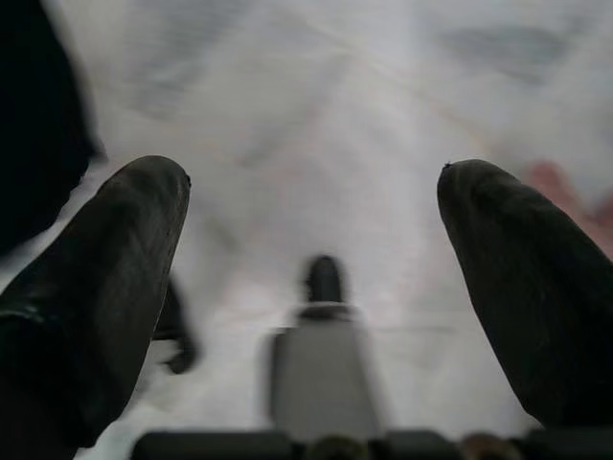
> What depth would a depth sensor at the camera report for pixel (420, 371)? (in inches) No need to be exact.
approximately 24in
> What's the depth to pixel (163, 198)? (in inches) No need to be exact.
approximately 3in
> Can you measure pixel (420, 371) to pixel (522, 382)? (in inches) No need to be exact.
approximately 24in
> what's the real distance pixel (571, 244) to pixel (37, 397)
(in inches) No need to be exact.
approximately 4in
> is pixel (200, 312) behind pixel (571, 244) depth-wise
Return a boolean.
true
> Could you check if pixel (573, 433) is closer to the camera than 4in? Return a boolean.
true
